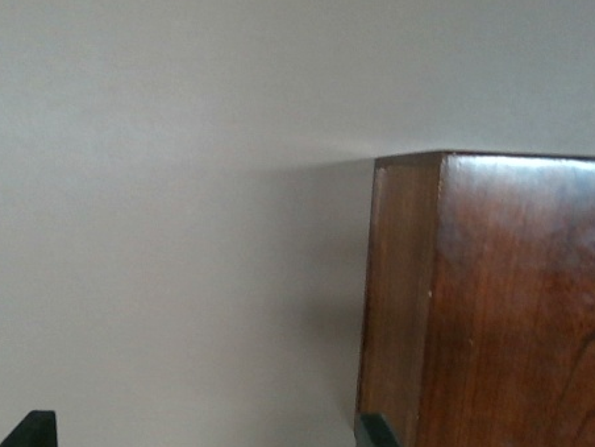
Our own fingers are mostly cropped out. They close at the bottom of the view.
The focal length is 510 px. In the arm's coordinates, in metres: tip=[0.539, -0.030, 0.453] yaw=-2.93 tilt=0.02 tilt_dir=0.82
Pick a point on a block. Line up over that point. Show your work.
Block: pixel (507, 354)
Going straight down, the gripper lands at: (238, 259)
Gap right in the picture ≈ 0.225 m
Gap up in the picture ≈ -0.056 m
Picture right, in the arm's axes = (cos(yaw), sin(yaw)) = (cos(-2.93), sin(-2.93)) = (-0.978, -0.210)
Picture up, in the arm's axes = (-sin(yaw), cos(yaw)) = (0.210, -0.978)
Move = gap right · picture right + gap up · picture up = 0.225 · (-0.978, -0.210) + (-0.056) · (0.210, -0.978) = (-0.232, 0.008) m
New position = tip + move = (0.539, -0.030) + (-0.232, 0.008) = (0.307, -0.022) m
Distance to move = √((-0.232)² + 0.008²) = 0.232 m
Lined up before moving (within 0.02 m)? 0.232 ≥ 0.02, so no
